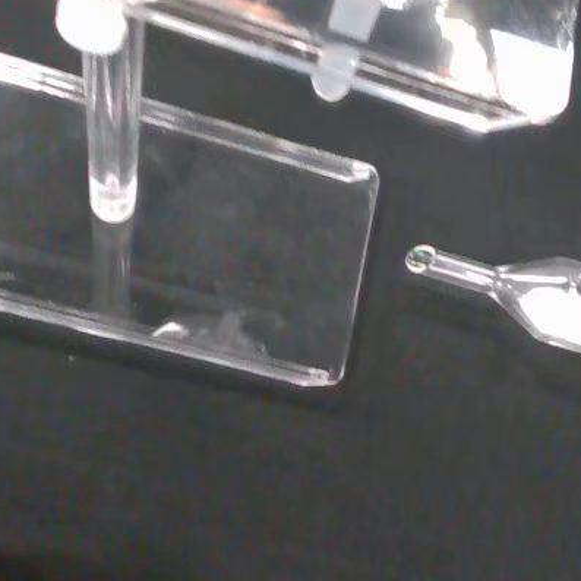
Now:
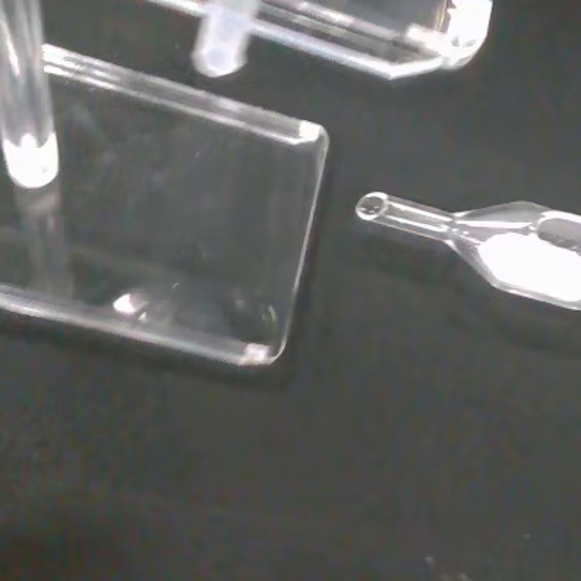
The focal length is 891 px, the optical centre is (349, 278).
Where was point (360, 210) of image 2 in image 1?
[409, 262]
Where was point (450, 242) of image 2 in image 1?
[493, 294]
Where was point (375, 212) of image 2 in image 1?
[423, 265]
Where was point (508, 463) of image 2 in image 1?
[547, 507]
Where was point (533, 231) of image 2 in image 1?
[573, 287]
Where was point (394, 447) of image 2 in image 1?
[439, 489]
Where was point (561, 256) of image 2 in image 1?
out of view
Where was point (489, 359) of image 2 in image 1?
[529, 406]
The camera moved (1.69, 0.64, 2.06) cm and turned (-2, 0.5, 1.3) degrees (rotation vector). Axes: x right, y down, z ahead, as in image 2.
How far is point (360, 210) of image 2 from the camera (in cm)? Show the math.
Match in image 1: (409, 262)
Lens distortion: small
With the camera's turn undone = (409, 262) rotated by (2, -0.5, -1.3) degrees = (401, 230)
Disparity in x = 401 - 360 = 41 px
Pixels from centre = 401 - 349 = 52 px
Depth = (focal length * move right - pixels from centre * move ahead) / disparity = (891 * 1.69 - 52 * 2.06) / 41 = (1505.79 - 107.12) / 41 = 1398.67 / 41 = 34.1 cm
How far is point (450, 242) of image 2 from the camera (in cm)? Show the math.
Match in image 1: (493, 294)
Lens distortion: small
With the camera's turn undone = (493, 294) rotated by (2, -0.5, -1.3) degrees = (485, 260)
Disparity in x = 485 - 450 = 35 px
Pixels from centre = 485 - 349 = 136 px
Depth = (focal length * move right - pixels from centre * move ahead) / disparity = (891 * 1.69 - 136 * 2.06) / 35 = (1505.79 - 280.16) / 35 = 1225.63 / 35 = 35.0 cm
